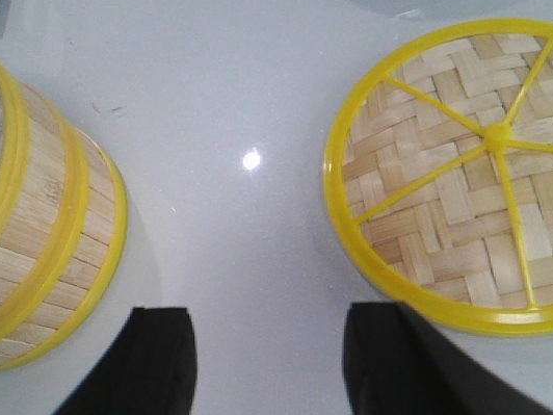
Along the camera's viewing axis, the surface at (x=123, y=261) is 16 in out.
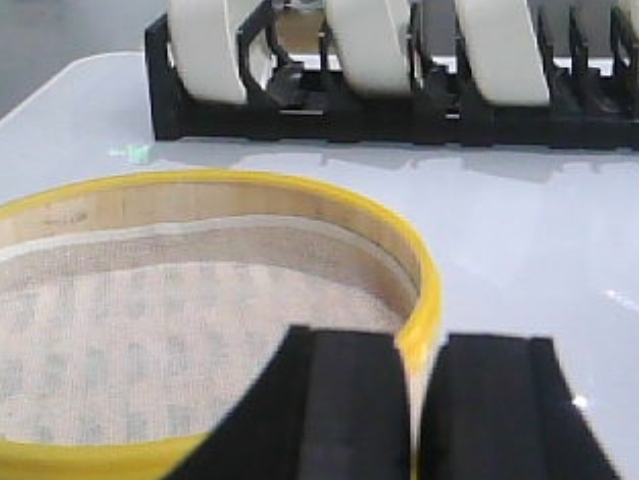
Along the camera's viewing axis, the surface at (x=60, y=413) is 16 in out.
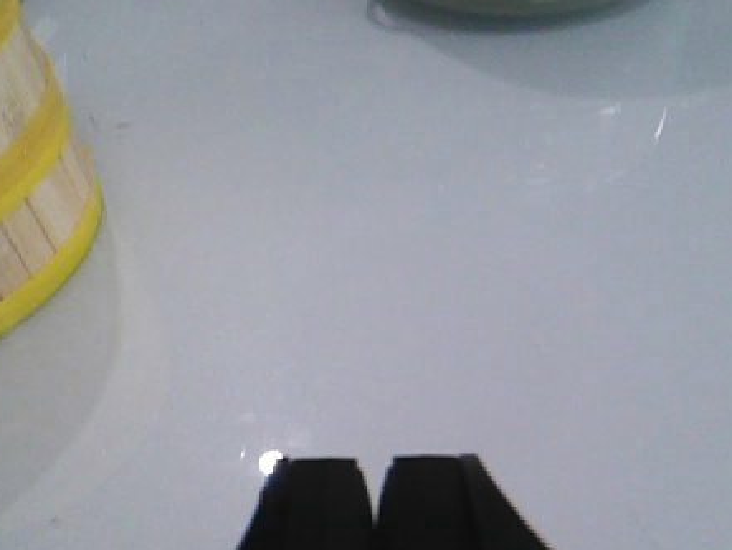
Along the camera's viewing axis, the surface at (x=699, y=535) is 11 in out.
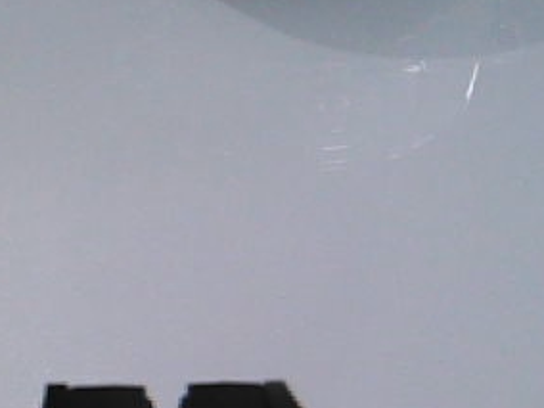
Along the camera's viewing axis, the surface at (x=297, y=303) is 15 in out.
